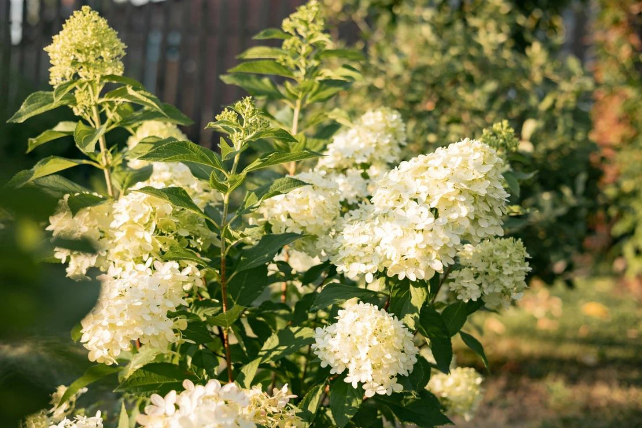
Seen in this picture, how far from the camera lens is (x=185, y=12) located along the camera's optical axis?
19.1 feet

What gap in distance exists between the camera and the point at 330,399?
1.08m

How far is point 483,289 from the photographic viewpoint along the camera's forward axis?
120cm

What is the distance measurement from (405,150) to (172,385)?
179 cm

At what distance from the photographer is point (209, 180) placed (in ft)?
3.90

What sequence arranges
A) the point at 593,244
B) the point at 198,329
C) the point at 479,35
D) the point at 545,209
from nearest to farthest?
the point at 198,329 < the point at 545,209 < the point at 479,35 < the point at 593,244

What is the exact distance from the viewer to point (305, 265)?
5.47 feet

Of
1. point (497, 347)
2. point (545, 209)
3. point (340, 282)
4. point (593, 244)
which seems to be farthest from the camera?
point (593, 244)

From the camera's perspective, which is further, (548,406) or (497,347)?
(497,347)

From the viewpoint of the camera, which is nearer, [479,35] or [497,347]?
[479,35]

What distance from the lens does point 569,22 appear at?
752 cm

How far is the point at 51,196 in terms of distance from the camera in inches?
17.3

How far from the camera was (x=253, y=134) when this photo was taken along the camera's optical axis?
1.04m

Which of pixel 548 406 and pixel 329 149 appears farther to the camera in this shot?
pixel 548 406

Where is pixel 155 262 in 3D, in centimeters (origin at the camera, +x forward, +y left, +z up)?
(106, 30, -9)

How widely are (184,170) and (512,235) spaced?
1447 mm

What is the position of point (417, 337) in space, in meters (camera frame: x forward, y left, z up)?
(1.60, -0.26, -0.34)

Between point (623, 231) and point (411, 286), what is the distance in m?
3.24

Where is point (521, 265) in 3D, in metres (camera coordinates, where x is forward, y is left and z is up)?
(1.21, -0.42, -0.11)

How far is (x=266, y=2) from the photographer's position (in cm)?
564

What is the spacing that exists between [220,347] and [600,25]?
14.4ft

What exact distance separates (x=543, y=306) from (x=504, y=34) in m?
2.52

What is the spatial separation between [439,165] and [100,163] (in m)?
0.76
